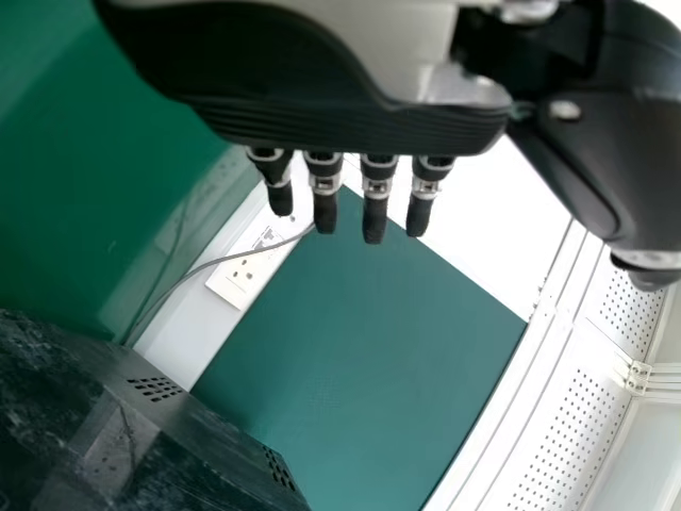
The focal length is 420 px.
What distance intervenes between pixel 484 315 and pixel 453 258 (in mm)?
113

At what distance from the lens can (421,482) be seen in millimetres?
606

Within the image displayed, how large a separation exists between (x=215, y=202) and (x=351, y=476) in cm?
45.1

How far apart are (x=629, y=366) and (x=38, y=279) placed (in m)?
0.96

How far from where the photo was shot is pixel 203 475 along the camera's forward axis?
0.21 meters

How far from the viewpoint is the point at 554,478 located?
0.66m

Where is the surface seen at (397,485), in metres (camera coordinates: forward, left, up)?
(0.596, -0.073, -0.386)

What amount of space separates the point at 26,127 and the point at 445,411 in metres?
0.66

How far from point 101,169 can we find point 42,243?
0.211 feet

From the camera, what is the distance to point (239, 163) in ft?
1.71

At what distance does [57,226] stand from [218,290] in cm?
35.1

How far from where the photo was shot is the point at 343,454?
587 millimetres

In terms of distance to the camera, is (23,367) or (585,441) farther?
(585,441)

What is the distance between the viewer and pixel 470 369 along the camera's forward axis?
66.0 centimetres

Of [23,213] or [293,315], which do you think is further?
[293,315]

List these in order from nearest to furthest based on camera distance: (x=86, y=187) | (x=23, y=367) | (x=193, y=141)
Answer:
(x=23, y=367)
(x=86, y=187)
(x=193, y=141)

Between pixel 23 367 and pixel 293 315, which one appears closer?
pixel 23 367

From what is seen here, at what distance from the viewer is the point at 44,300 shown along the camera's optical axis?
0.833ft

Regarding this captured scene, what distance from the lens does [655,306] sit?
0.78m

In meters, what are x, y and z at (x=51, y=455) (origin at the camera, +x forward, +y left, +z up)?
(0.123, 0.116, -0.082)

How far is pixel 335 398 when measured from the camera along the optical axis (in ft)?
1.97

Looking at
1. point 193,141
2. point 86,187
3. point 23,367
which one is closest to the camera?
point 23,367

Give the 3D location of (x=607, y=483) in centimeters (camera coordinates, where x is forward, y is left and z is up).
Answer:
(66.1, -51.6, -48.5)
